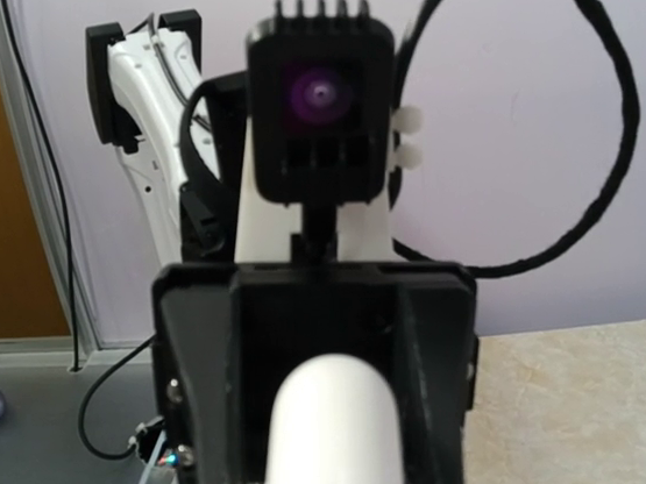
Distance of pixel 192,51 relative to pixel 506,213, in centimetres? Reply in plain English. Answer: The actual distance between pixel 506,213 and pixel 192,51 is close to 46.5 centimetres.
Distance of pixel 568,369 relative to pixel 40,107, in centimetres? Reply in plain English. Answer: The actual distance between pixel 40,107 and pixel 568,369 is close to 73.8 centimetres.
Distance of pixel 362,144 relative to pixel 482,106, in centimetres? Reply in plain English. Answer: The actual distance between pixel 482,106 and pixel 362,144 is close to 59.3 centimetres.
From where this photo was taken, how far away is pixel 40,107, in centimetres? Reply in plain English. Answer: The depth of pixel 40,107 is 71.5 centimetres.
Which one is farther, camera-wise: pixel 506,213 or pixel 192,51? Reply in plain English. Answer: Depth comparison of pixel 506,213 and pixel 192,51: the farther is pixel 506,213.
